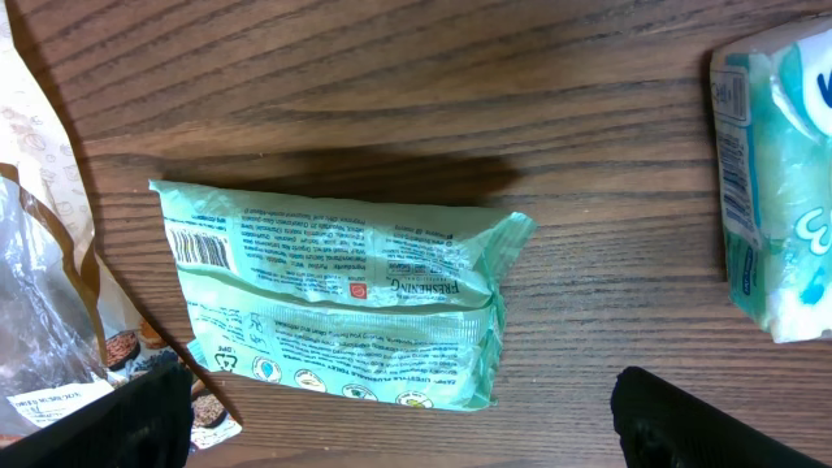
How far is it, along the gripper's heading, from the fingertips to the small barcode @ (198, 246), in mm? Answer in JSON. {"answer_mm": 54}
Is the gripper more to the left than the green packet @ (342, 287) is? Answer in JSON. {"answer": false}
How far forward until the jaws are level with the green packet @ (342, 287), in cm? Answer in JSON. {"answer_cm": 3.8}
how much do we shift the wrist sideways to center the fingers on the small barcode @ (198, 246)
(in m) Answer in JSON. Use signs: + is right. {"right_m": -0.072}
